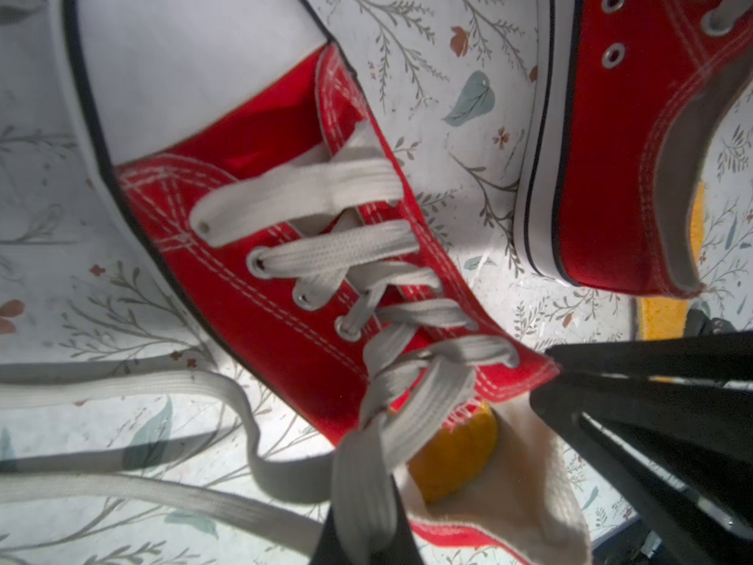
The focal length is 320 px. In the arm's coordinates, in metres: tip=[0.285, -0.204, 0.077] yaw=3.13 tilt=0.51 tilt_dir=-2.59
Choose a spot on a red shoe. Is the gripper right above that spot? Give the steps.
Red shoe: at (647, 69)
Spot straight below the gripper: (306, 371)
Error right in the picture ≈ 0.127 m
Error up in the picture ≈ 0.121 m
Picture right, in the arm's axes = (cos(yaw), sin(yaw)) = (cos(3.13), sin(3.13)) = (-1.000, 0.012)
Picture up, in the arm's axes = (-sin(yaw), cos(yaw)) = (-0.012, -1.000)
Move = error right * picture right + error up * picture up = 0.127 * (-1.000, 0.012) + 0.121 * (-0.012, -1.000) = (-0.128, -0.119) m
New position = tip + move = (0.285, -0.204) + (-0.128, -0.119) = (0.157, -0.323) m
Distance to move = sqrt((-0.128)^2 + (-0.119)^2) = 0.175 m
Lined up (within 0.02 m)? 0.175 >= 0.02, so no
